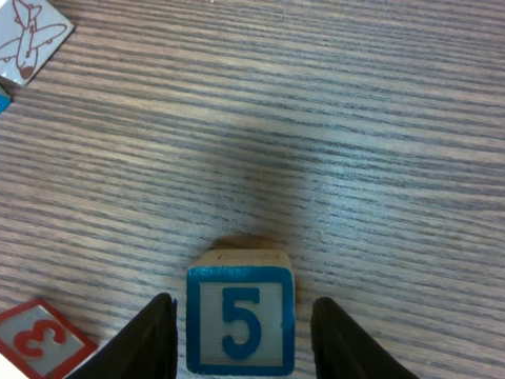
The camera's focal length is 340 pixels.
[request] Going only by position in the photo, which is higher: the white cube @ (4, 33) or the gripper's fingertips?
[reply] The white cube @ (4, 33)
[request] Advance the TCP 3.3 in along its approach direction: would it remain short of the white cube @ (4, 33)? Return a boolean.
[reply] False
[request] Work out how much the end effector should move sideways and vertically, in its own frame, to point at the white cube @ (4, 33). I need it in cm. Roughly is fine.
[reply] 8 to the left; 7 up
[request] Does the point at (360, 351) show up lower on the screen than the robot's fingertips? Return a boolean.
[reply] True
